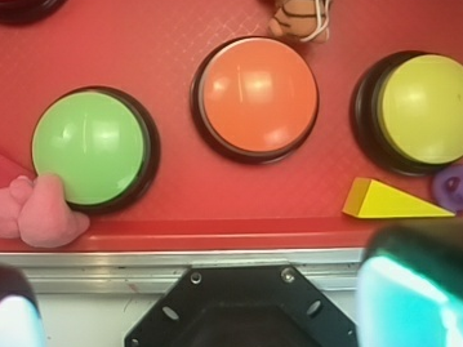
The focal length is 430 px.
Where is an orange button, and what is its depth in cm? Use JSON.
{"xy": [257, 96], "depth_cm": 26.4}
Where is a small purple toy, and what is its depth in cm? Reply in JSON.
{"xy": [457, 186], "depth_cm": 28.7}
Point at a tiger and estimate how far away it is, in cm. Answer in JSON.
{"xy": [294, 0], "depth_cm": 27.0}
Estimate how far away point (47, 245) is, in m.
0.258
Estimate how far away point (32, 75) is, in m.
0.299
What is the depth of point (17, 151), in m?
0.296
